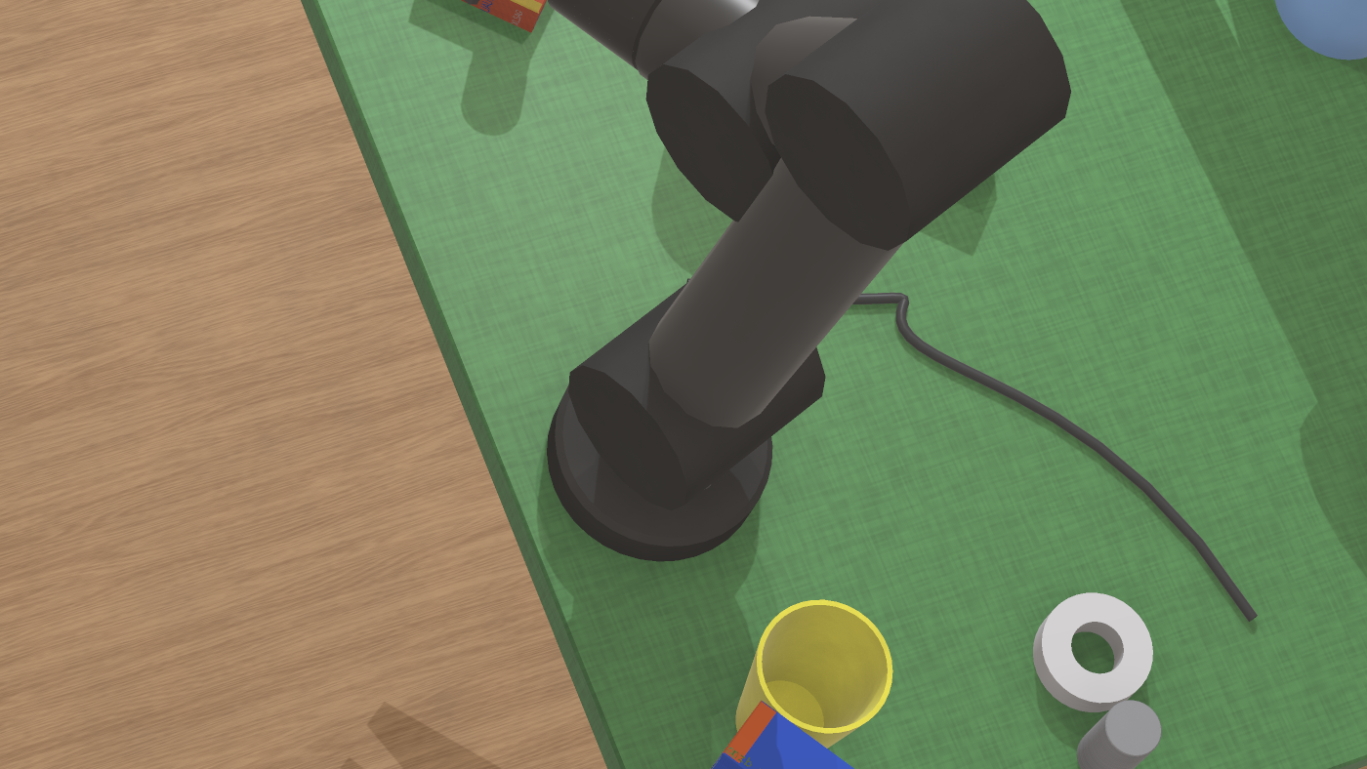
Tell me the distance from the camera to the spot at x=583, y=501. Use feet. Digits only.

8.3

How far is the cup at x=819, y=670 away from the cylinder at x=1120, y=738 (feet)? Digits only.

0.6

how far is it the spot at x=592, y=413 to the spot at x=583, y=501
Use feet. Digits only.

0.3

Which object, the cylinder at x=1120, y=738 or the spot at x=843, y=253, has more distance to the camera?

cylinder at x=1120, y=738

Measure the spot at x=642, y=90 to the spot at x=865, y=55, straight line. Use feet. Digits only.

2.1

